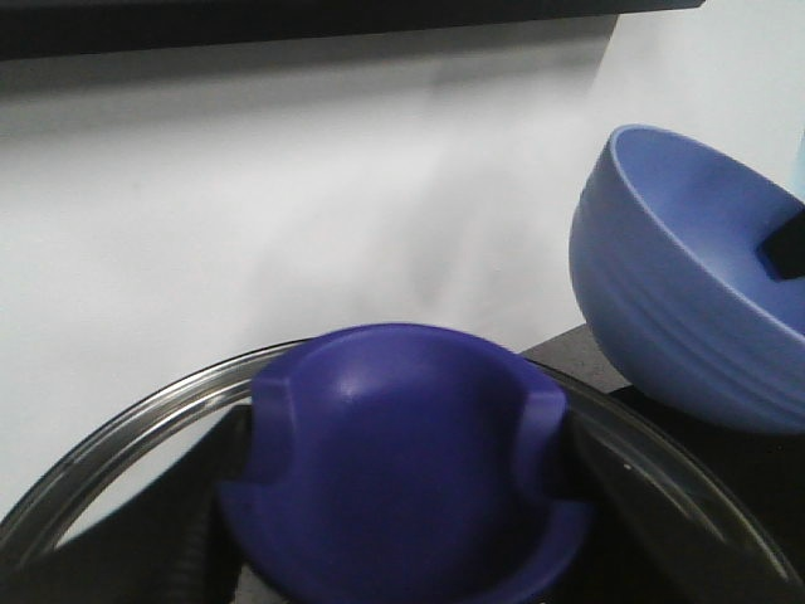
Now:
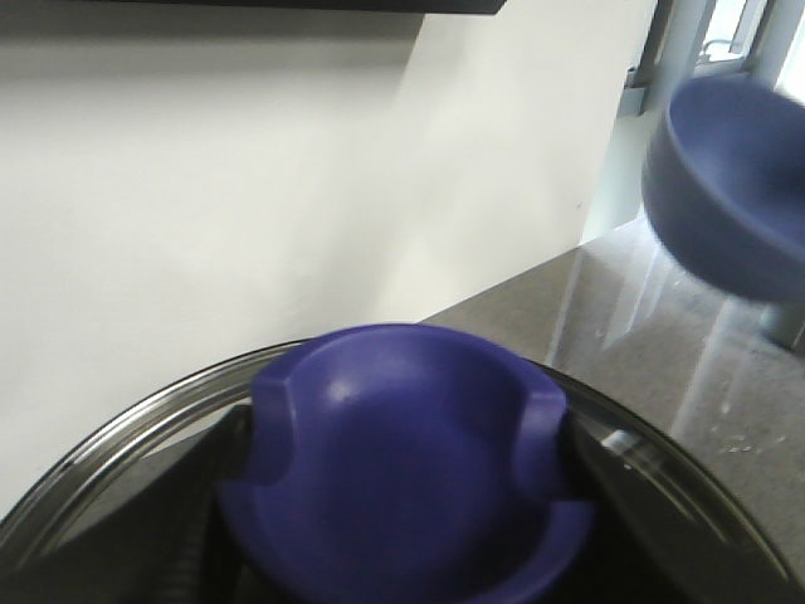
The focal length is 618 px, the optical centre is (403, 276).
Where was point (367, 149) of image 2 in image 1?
[561, 147]
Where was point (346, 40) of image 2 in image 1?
[548, 46]
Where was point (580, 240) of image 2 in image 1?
hidden
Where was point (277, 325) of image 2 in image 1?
[472, 315]
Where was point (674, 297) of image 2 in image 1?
out of view
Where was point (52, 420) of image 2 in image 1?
hidden
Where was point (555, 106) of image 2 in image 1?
[750, 92]
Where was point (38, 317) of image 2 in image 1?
[293, 304]
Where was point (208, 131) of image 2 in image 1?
[427, 140]
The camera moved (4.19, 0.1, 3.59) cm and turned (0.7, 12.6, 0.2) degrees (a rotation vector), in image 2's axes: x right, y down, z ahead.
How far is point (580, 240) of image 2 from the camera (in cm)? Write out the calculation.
Same point in image 1: hidden, so can't triangulate
Depth ≈ 86.3 cm
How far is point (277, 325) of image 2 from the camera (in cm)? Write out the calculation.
Same point in image 1: (472, 315)
Lens distortion: small
Corrected for the turn = (472, 315) rotated by (-0.7, -12.6, -0.2) degrees = (336, 323)
Shift in x = 336 - 277 = 59 px
Pixels from centre = 336 - 403 = -67 px
Depth = (focal length · move right - pixels from centre · move ahead) / shift = (618 · 4.19 - (-67) · 3.59) / 59 = (2589.42 - (-240.53)) / 59 = 2829.95 / 59 = 48.0 cm
